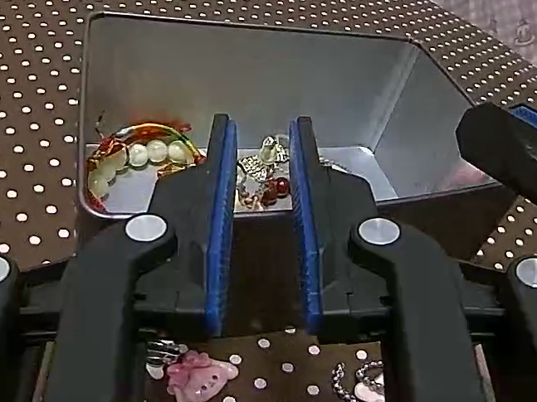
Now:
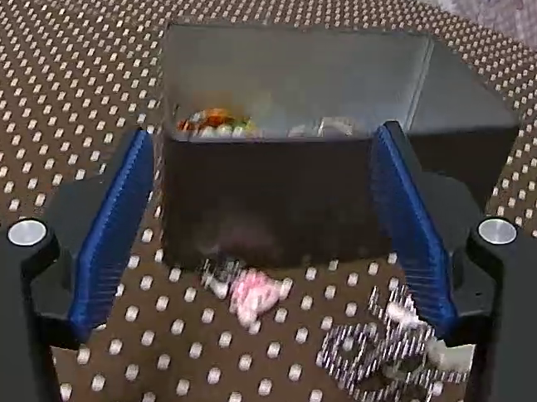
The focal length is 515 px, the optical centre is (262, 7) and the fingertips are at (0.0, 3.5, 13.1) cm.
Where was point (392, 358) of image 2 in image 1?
out of view
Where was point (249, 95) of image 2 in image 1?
[188, 102]
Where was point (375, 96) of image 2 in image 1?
[338, 109]
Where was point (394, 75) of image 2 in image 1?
[363, 86]
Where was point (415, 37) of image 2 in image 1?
[394, 45]
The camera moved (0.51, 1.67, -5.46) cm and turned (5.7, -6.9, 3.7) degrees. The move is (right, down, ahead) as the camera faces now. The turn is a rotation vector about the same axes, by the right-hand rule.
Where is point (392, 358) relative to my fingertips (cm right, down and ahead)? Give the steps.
Same point in image 1: out of view, so can't triangulate
Depth by eye ≈ 14.3 cm
Right of the camera ≈ 4.5 cm
Down from the camera ≈ 12.1 cm
Offset = (right, down, depth) - fingertips = (4.5, 12.1, 14.3) - (0.0, 3.5, 13.1) = (4.5, 8.6, 1.2) cm
Between the fingers? no
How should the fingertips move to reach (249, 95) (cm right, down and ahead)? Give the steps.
Same point in image 1: (188, 102)
Lens distortion: small
With the camera's turn undone = (188, 102) rotated by (-5.7, 6.9, -3.7) degrees = (258, 158)
Parallax in y = 158 - 95 = 63 px
Pixels from centre = 158 - 7 = 151 px
Depth = (focal length * move down - pixels from centre * move ahead) / parallax = (515 * 1.67 - 151 * (-5.46)) / 63 = (860.05 - (-824.46)) / 63 = 1684.51 / 63 = 26.7 cm
Right of the camera = (x - centre x) * depth / focal length = (249 - 262) * 26.7 / 515 = -0.7 cm
Down from the camera = (y - centre y) * depth / focal length = (95 - 7) * 26.7 / 515 = 4.6 cm
Offset = (right, down, depth) - fingertips = (-0.7, 4.6, 26.7) - (0.0, 3.5, 13.1) = (-0.7, 1.1, 13.6) cm
Between the fingers? no
